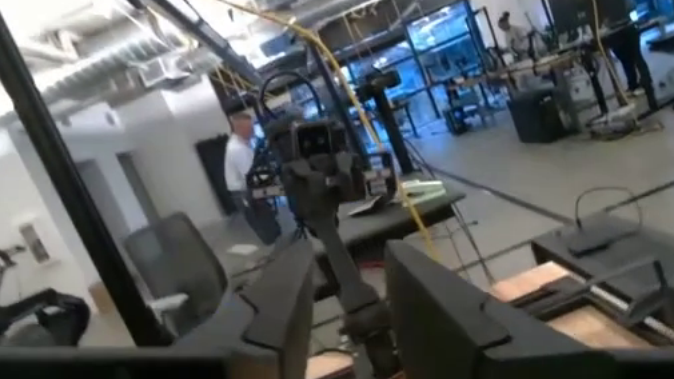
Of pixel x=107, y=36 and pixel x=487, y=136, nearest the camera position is pixel x=107, y=36.
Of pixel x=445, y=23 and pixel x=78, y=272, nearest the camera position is pixel x=78, y=272.
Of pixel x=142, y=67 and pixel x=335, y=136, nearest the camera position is pixel x=335, y=136.
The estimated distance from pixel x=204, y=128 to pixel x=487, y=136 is 3.6 m.
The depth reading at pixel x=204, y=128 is 5.2 m.
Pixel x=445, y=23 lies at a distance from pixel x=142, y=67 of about 3.6 m.
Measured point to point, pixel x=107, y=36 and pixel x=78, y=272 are 2.5 m apart.
